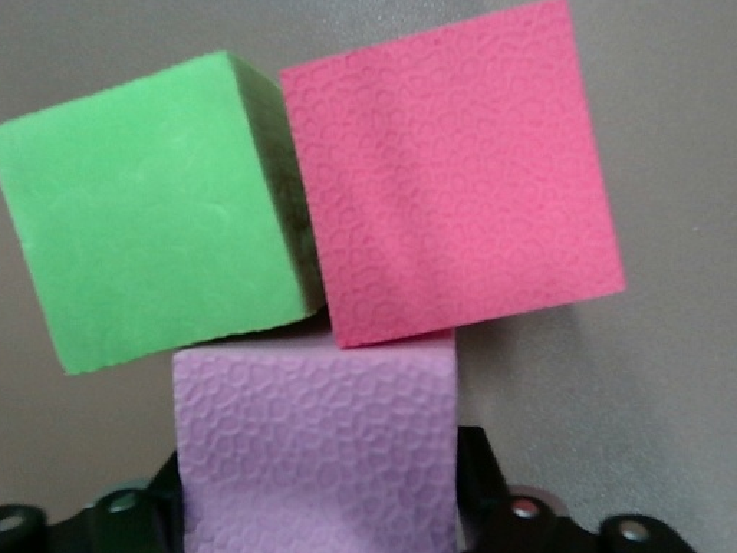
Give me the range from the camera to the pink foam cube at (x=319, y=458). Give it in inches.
Around 4.6 in.
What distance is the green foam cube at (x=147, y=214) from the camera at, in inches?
Around 4.8 in.
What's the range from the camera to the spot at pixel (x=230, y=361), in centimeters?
Around 11.8 cm.
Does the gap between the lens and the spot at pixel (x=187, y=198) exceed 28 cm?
No.
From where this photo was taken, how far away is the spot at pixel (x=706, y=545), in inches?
Around 6.7 in.
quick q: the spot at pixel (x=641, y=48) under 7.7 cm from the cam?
No.
